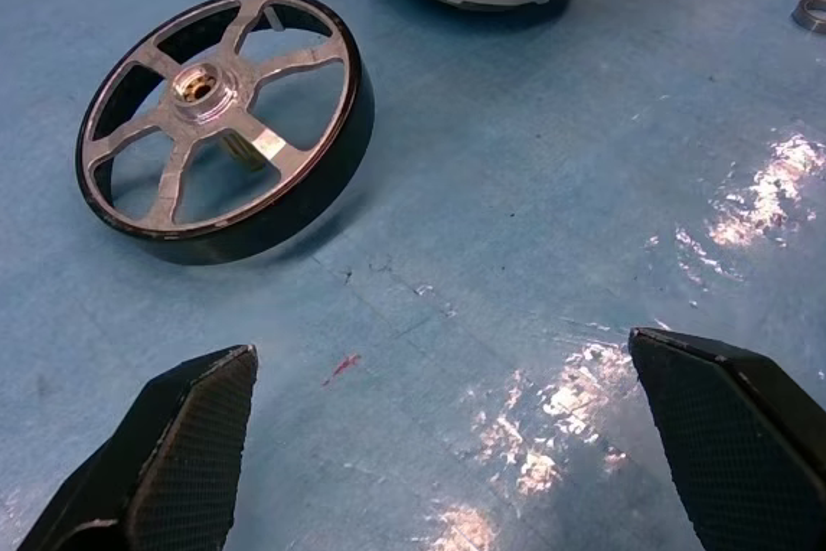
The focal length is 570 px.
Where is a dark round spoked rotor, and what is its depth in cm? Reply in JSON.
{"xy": [208, 98], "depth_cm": 13.5}
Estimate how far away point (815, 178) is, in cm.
15.4
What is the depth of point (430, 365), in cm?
12.5
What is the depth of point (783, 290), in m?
0.135
